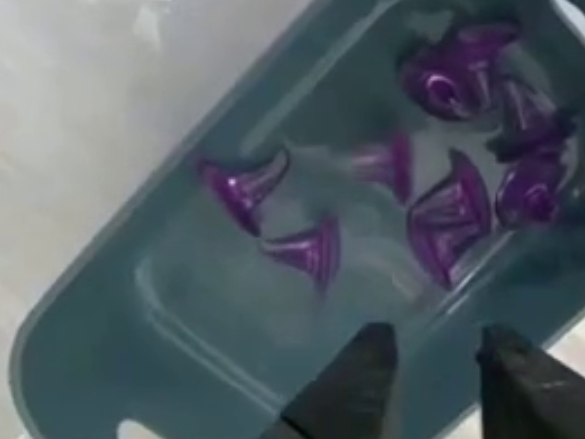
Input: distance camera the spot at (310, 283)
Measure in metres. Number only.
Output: 0.218
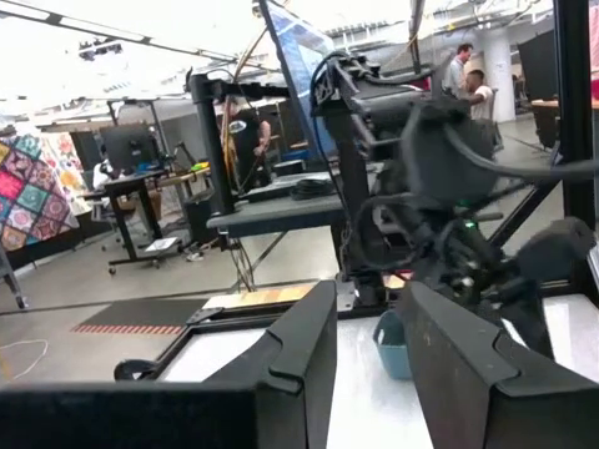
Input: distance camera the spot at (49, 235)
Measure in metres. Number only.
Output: 5.700
